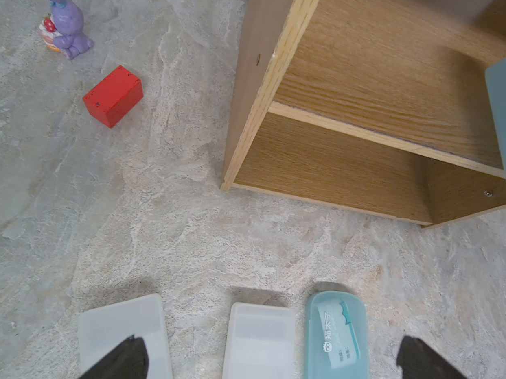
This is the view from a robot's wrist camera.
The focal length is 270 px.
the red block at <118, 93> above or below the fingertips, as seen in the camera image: Above.
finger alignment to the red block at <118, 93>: 170 mm to the left and 43 mm up.
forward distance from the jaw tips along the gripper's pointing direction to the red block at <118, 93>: 249 mm.
